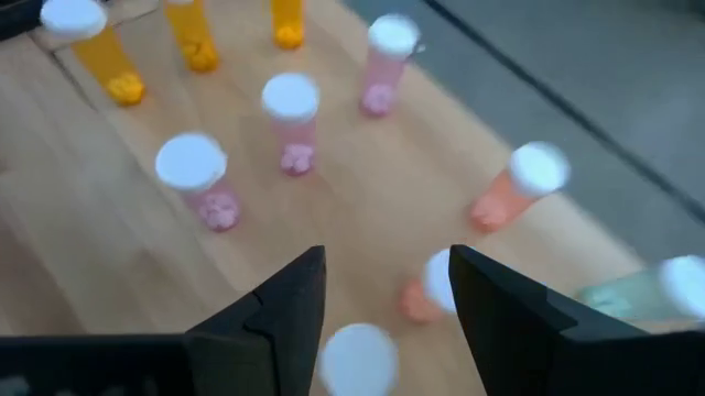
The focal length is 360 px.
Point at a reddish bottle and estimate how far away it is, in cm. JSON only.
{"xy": [534, 175], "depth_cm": 16.6}
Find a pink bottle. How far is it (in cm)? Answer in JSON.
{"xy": [192, 158], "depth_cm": 14.9}
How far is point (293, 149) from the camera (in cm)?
20.3
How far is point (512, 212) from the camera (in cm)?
20.0
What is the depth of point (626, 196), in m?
1.221
